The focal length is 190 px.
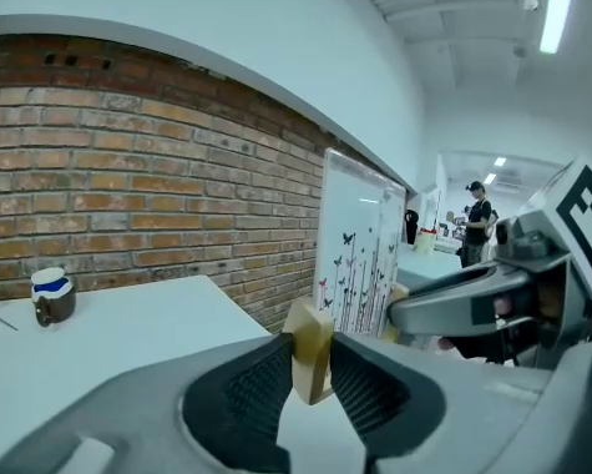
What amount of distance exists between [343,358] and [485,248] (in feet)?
11.215

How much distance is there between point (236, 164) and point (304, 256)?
0.606 meters

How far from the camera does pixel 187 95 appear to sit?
0.500m

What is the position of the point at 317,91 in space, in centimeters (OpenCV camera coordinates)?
(8.0, -63.6, 70.3)

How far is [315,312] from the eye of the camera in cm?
10.4

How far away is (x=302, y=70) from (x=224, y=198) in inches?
23.89

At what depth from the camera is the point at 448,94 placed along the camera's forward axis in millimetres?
1816

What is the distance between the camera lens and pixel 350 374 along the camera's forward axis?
82 millimetres

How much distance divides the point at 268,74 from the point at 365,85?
30.45 inches

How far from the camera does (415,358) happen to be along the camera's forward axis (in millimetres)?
65

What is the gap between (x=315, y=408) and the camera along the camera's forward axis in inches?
7.54

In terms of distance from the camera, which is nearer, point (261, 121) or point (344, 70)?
point (261, 121)

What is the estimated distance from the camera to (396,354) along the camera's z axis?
72 mm

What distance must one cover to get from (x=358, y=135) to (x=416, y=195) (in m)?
1.864

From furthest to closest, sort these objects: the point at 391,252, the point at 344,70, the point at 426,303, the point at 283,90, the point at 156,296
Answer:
the point at 344,70 → the point at 283,90 → the point at 156,296 → the point at 391,252 → the point at 426,303

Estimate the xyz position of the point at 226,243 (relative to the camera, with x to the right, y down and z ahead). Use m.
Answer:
(-0.273, 0.026, 0.722)

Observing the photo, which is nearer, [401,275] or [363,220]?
[363,220]

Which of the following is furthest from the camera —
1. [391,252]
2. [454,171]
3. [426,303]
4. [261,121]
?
[454,171]

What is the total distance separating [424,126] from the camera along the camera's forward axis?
6.738 ft

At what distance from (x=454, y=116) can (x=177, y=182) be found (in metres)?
3.190

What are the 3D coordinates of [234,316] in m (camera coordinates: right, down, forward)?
(-0.137, 0.173, 0.391)

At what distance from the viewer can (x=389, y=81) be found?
3.816 feet

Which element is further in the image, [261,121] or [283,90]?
[261,121]
